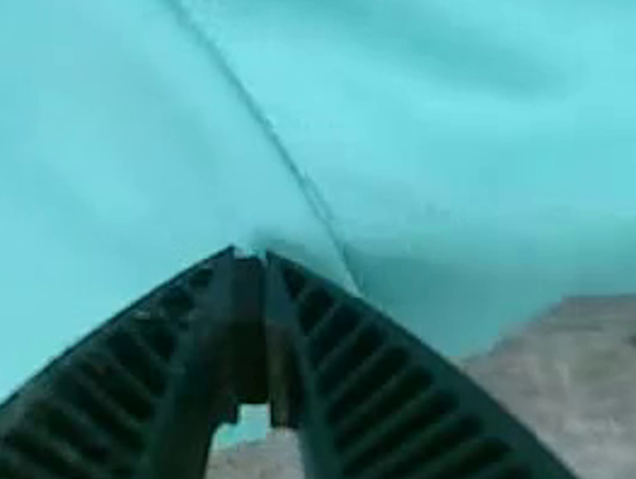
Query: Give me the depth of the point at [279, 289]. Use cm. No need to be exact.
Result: 13 cm
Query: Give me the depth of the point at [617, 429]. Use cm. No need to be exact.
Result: 16 cm
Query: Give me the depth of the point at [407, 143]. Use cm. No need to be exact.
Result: 14 cm
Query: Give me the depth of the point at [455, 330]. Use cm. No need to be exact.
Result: 15 cm
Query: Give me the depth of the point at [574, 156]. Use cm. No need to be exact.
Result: 14 cm
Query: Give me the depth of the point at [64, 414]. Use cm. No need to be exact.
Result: 10 cm
